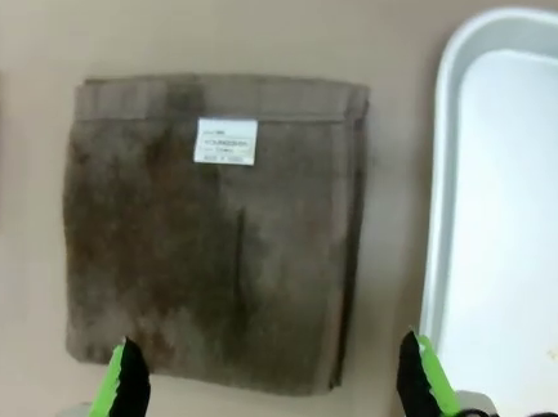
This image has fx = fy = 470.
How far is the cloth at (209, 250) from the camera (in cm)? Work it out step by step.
True size ≈ 16.4 cm
Edges: (202, 379), (220, 75)
Size in pixels = sqrt((220 - 202)^2 + (379 - 75)^2) = 305 px
Distance = focal length * true size / size in pixels = 470 * 16.4 / 305 = 25.3 cm
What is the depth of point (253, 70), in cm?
24.9
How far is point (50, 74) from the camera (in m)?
0.27
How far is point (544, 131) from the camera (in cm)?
22.1
